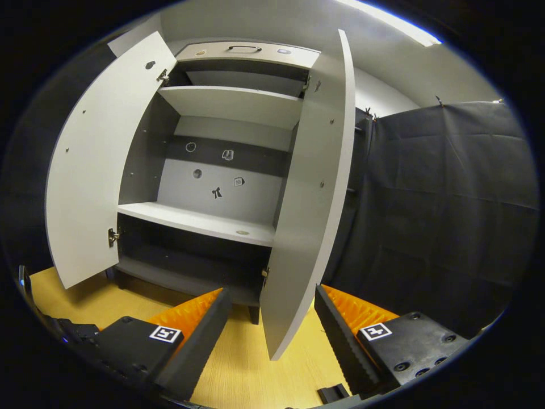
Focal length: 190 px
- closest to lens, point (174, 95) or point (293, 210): Point (293, 210).
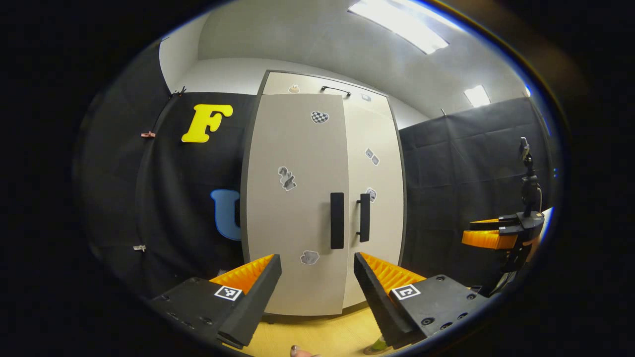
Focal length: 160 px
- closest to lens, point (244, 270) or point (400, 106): Point (244, 270).
